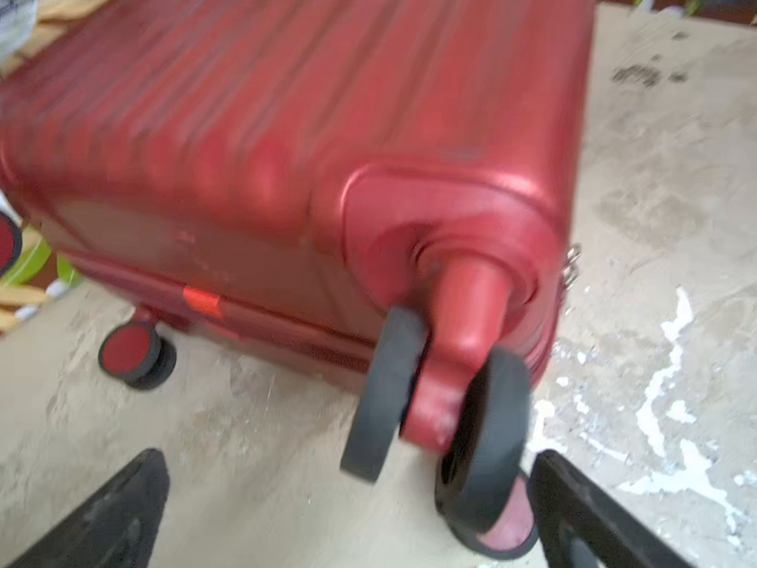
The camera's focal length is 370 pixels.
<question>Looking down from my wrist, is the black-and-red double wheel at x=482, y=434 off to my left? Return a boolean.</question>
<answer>False</answer>
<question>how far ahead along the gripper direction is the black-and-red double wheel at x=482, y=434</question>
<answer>Approximately 0.6 centimetres</answer>
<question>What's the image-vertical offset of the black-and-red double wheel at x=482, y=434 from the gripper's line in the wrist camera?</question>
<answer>Up: 0.6 centimetres</answer>
